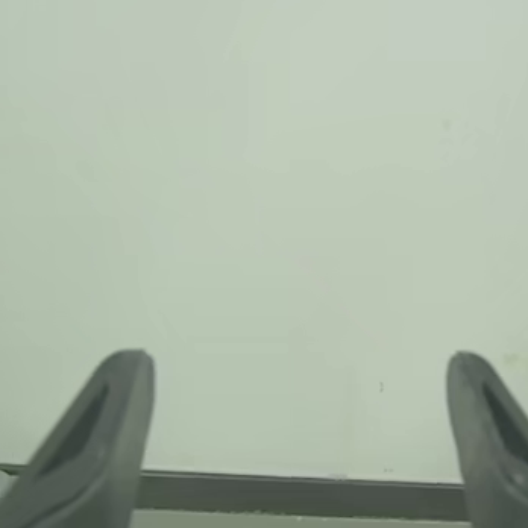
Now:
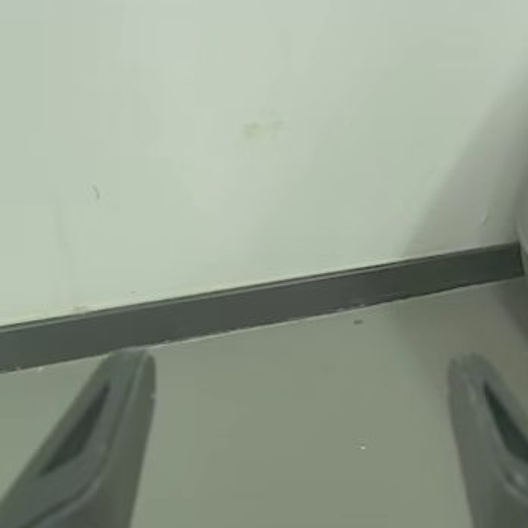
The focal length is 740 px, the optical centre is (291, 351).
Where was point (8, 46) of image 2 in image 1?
[348, 278]
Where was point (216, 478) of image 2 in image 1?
out of view
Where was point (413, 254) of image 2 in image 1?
out of view
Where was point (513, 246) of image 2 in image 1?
out of view
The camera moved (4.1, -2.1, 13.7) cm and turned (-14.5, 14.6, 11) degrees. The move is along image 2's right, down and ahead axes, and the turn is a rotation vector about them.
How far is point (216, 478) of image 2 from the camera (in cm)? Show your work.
Same point in image 1: out of view, so can't triangulate
Estimated depth ≈ 58.7 cm
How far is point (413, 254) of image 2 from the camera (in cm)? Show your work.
Same point in image 1: out of view, so can't triangulate
Estimated depth ≈ 72.0 cm
